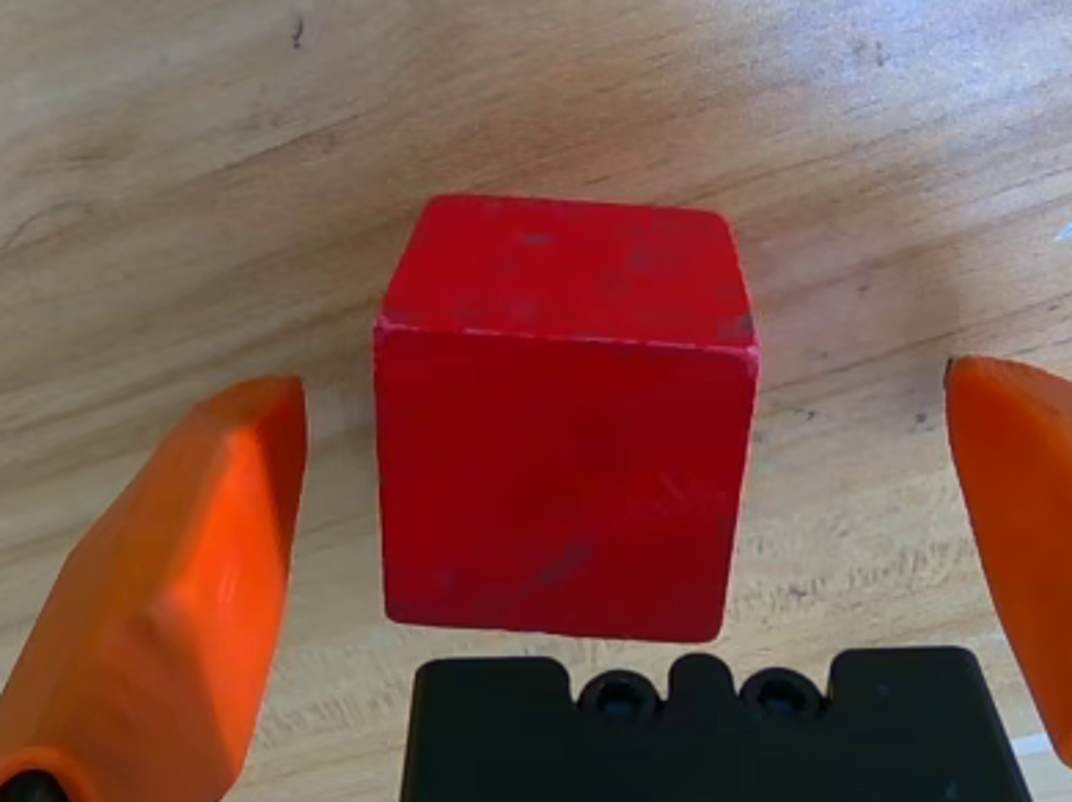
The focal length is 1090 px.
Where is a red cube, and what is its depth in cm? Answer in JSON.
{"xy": [564, 416], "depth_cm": 10.9}
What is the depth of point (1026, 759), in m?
0.19
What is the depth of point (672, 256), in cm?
12.5
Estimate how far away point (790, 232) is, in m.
0.15
